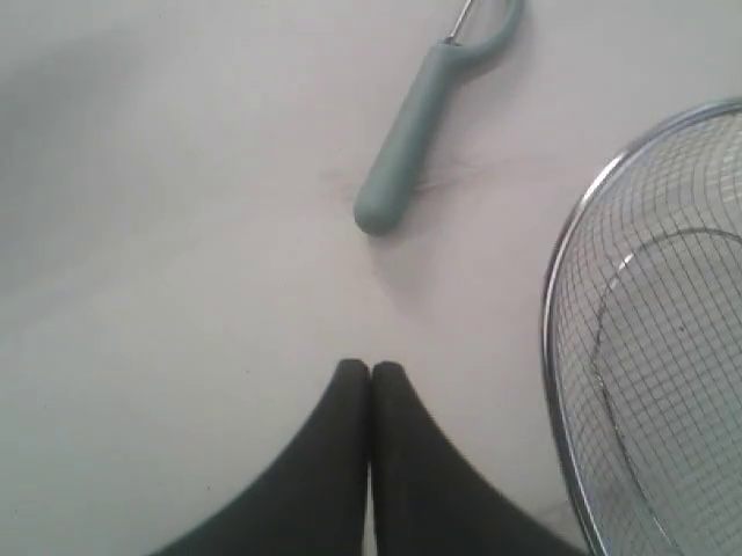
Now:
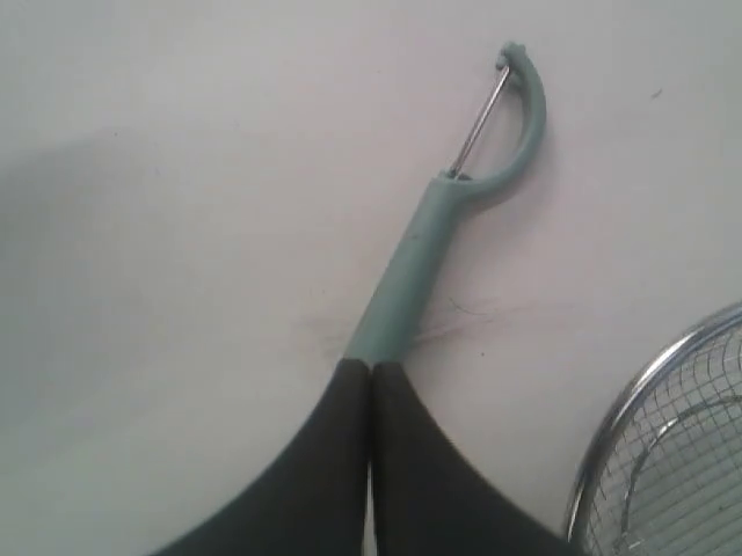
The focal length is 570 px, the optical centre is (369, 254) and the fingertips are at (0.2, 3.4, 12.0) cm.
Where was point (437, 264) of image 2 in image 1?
[436, 120]
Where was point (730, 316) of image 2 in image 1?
[673, 124]
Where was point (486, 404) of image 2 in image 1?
[479, 244]
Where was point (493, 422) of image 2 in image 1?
[485, 258]
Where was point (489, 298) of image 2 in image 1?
[482, 152]
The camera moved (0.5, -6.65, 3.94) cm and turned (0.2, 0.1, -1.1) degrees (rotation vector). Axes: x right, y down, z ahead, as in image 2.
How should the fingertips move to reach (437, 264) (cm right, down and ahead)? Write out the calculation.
In image 1: (436, 120)
Lens distortion: small
Corrected for the turn = (436, 120) rotated by (-0.2, -0.1, 1.1) degrees = (437, 123)
Shift in y = 123 - 264 = -141 px
Pixels from centre = 123 - 254 = -131 px
Depth = (focal length * move down - pixels from centre * move ahead) / shift = (570 * (-6.65) - (-131) * 3.94) / (-141) = (-3790.5 - (-516.14)) / (-141) = -3274.36 / (-141) = 23.2 cm
Right of the camera = (x - centre x) * depth / focal length = (437 - 369) * 23.2 / 570 = 2.8 cm
Down from the camera = (y - centre y) * depth / focal length = (264 - 254) * 23.2 / 570 = 0.4 cm
Offset = (right, down, depth) - fingertips = (2.8, 0.4, 23.2) - (0.2, 3.4, 12.0) = (2.6, -3.0, 11.2) cm
If I closed now, would that point be between the fingertips? no
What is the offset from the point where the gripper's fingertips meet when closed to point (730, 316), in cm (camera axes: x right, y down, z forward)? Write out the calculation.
In image 1: (673, 124)
Lens distortion: small
Corrected for the turn = (673, 124) rotated by (-0.2, -0.1, 1.1) degrees = (674, 132)
Shift in y = 132 - 316 = -184 px
Pixels from centre = 132 - 254 = -122 px
Depth = (focal length * move down - pixels from centre * move ahead) / shift = (570 * (-6.65) - (-122) * 3.94) / (-184) = (-3790.5 - (-480.68)) / (-184) = -3309.82 / (-184) = 18.0 cm
Right of the camera = (x - centre x) * depth / focal length = (730 - 369) * 18.0 / 570 = 11.4 cm
Down from the camera = (y - centre y) * depth / focal length = (316 - 254) * 18.0 / 570 = 2.0 cm
Offset = (right, down, depth) - fingertips = (11.4, 2.0, 18.0) - (0.2, 3.4, 12.0) = (11.2, -1.4, 6.0) cm
If I closed now, would that point be between the fingertips? no
